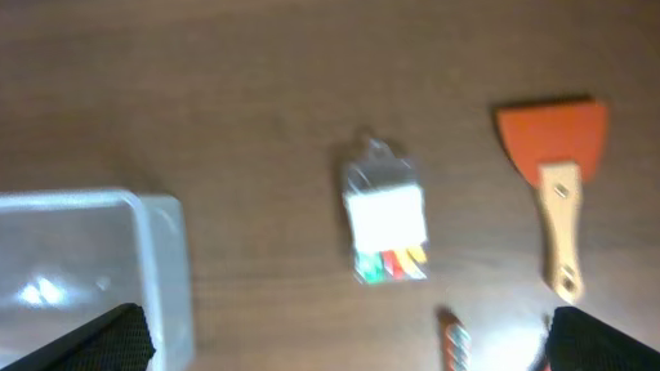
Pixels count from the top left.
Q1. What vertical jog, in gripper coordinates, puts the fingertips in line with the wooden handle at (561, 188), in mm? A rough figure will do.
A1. The gripper should go 102 mm down.

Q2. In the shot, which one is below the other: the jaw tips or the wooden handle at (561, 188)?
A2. In the shot, the jaw tips are below the wooden handle at (561, 188).

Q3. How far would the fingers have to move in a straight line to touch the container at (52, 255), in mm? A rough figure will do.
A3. 430 mm, roughly.

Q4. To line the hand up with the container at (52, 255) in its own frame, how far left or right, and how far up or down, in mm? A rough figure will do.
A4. It's 291 mm left and 174 mm down.

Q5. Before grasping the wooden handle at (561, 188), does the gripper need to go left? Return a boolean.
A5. false

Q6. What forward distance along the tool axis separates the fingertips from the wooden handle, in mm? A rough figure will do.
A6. 274 mm forward.

